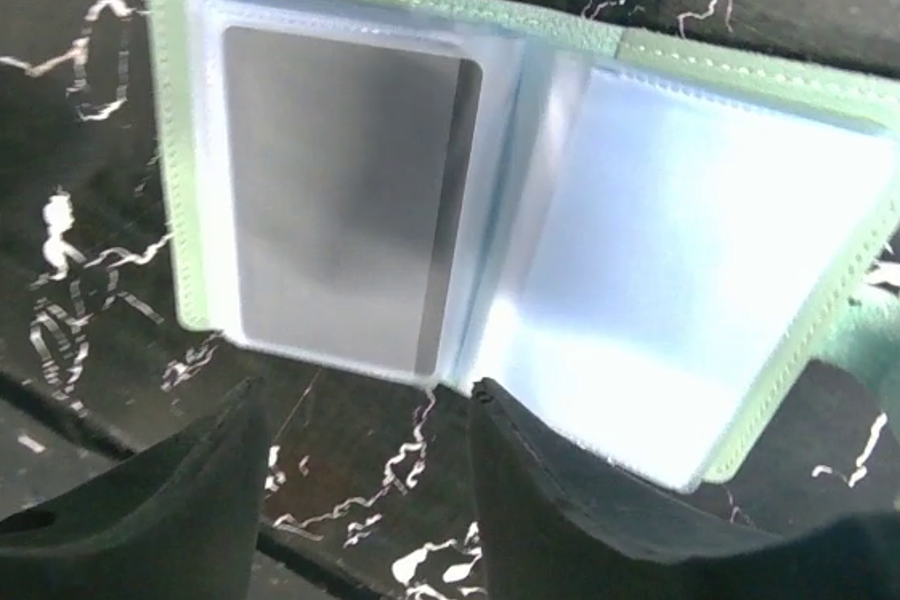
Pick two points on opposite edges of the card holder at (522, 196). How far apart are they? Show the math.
Real size ≈ 17.2 cm
Opposite edges: (164, 158), (895, 308)
Size in the image = √((895 − 164)² + (308 − 158)²) = 746 px
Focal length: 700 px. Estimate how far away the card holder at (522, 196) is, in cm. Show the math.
Distance from the camera = focal length × real size / size in the image = 700 × 17.2 / 746 = 16.1 cm
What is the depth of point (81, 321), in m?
0.241
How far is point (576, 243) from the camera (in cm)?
15.4
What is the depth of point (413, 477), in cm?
23.1
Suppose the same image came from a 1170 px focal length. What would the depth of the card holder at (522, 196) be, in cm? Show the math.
Distance from the camera = focal length × real size / size in the image = 1170 × 17.2 / 746 = 27.0 cm
